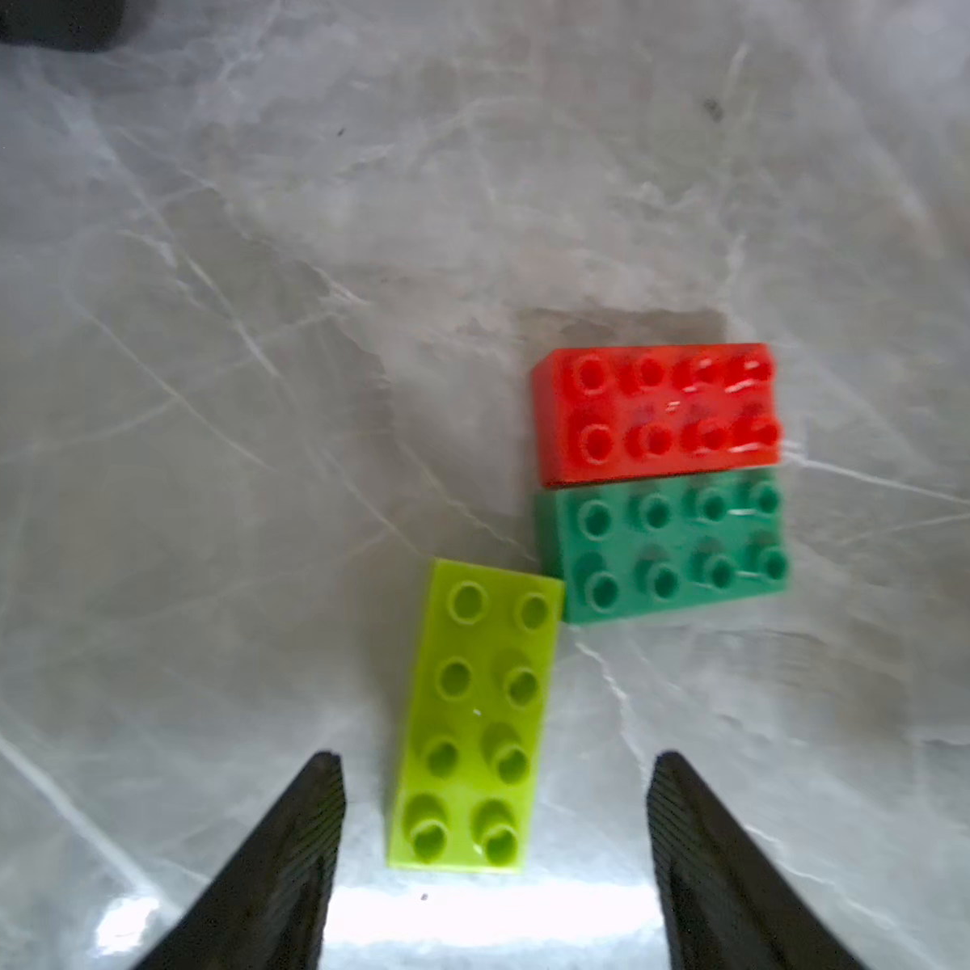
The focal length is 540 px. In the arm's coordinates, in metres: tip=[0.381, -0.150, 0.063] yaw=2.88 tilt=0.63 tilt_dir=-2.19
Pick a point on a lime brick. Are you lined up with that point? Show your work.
Lime brick: pixel (474, 713)
Where the gripper would land if it went straight down: (460, 728)
Offset right in the image ≈ 0.002 m
Offset up in the image ≈ 0.003 m
Image right, in the arm's axes = (cos(yaw), sin(yaw)) = (cos(2.88), sin(2.88)) = (-0.966, 0.259)
Image up, in the arm's axes = (-sin(yaw), cos(yaw)) = (-0.259, -0.966)
Move = offset right × image right + offset up × image up = 0.002 × (-0.966, 0.259) + 0.003 × (-0.259, -0.966) = (-0.003, -0.002) m
New position = tip + move = (0.381, -0.150) + (-0.003, -0.002) = (0.378, -0.152) m
Distance to move = √((-0.003)² + (-0.002)²) = 0.004 m
Lined up (within 0.02 m)? 0.004 < 0.02, so yes
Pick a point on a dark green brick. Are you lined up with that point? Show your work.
Dark green brick: pixel (664, 547)
Where the gripper would land if it went straight down: (460, 728)
Offset right in the image ≈ 0.054 m
Offset up in the image ≈ 0.039 m
Image right, in the arm's axes = (cos(yaw), sin(yaw)) = (cos(2.88), sin(2.88)) = (-0.966, 0.259)
Image up, in the arm's axes = (-sin(yaw), cos(yaw)) = (-0.259, -0.966)
Move = offset right × image right + offset up × image up = 0.054 × (-0.966, 0.259) + 0.039 × (-0.259, -0.966) = (-0.062, -0.024) m
New position = tip + move = (0.381, -0.150) + (-0.062, -0.024) = (0.319, -0.174) m
Distance to move = √((-0.062)² + (-0.024)²) = 0.066 m
Lined up (within 0.02 m)? 0.066 ≥ 0.02, so no
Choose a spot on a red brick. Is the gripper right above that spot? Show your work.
Red brick: pixel (655, 411)
Where the gripper would land if it went straight down: (460, 728)
Offset right in the image ≈ 0.051 m
Offset up in the image ≈ 0.073 m
Image right, in the arm's axes = (cos(yaw), sin(yaw)) = (cos(2.88), sin(2.88)) = (-0.966, 0.259)
Image up, in the arm's axes = (-sin(yaw), cos(yaw)) = (-0.259, -0.966)
Move = offset right × image right + offset up × image up = 0.051 × (-0.966, 0.259) + 0.073 × (-0.259, -0.966) = (-0.068, -0.057) m
New position = tip + move = (0.381, -0.150) + (-0.068, -0.057) = (0.313, -0.207) m
Distance to move = √((-0.068)² + (-0.057)²) = 0.089 m
Lined up (within 0.02 m)? 0.089 ≥ 0.02, so no
